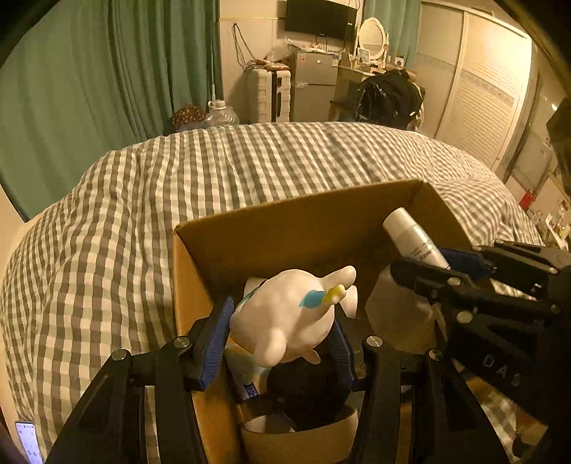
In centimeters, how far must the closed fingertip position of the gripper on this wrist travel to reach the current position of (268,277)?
8.0

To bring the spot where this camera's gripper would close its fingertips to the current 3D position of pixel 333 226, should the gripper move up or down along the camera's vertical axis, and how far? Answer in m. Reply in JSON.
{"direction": "up", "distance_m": 0.049}

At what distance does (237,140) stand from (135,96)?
191.2 cm

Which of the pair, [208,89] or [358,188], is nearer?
[358,188]

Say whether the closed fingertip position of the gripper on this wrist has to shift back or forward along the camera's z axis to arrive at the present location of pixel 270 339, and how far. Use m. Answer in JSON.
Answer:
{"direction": "back", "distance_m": 0.049}

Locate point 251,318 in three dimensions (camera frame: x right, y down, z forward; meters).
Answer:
(-0.011, 0.033, 0.093)

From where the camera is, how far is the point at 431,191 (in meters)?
0.162

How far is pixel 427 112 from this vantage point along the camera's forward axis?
1.820 meters

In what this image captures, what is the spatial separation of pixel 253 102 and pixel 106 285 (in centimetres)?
185.4

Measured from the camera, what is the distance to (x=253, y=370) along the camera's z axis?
0.511 ft

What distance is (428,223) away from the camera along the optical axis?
0.566 ft

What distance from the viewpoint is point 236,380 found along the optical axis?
0.155 m

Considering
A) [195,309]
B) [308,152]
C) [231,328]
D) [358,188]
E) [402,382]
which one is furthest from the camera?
[308,152]

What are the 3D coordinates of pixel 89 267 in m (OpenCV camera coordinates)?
(-0.162, 0.020, 0.137)

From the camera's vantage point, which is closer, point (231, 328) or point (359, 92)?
point (231, 328)

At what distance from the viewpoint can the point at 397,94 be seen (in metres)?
0.925

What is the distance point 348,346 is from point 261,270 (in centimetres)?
12.8

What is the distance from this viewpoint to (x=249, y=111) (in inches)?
68.15

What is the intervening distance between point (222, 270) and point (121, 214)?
0.133 meters

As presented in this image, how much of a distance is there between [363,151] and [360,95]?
106.0 centimetres

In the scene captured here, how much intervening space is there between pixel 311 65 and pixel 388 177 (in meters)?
1.662

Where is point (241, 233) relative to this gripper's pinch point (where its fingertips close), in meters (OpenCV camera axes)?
(-0.024, -0.042, 0.022)

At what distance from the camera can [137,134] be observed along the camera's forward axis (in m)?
1.563

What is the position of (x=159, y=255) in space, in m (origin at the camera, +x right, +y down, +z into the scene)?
(-0.119, 0.012, 0.200)

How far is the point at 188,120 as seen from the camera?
5.373ft

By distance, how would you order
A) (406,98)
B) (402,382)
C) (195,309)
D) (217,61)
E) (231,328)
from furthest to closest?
1. (217,61)
2. (406,98)
3. (195,309)
4. (231,328)
5. (402,382)
